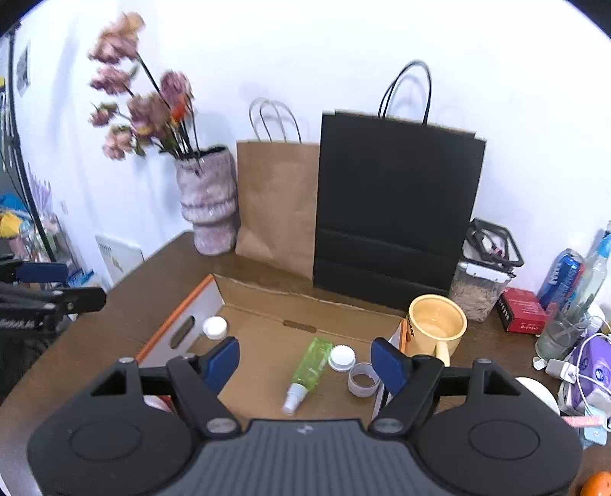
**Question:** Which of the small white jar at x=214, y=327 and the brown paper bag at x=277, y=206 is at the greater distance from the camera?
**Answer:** The brown paper bag.

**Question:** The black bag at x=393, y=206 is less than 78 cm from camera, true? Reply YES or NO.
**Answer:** YES.

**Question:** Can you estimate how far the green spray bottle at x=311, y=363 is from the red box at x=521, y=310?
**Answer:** 42.1 cm.

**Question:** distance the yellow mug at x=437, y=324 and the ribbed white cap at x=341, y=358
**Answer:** 16.8 cm.

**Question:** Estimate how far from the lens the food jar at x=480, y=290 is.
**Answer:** 43.9 cm.

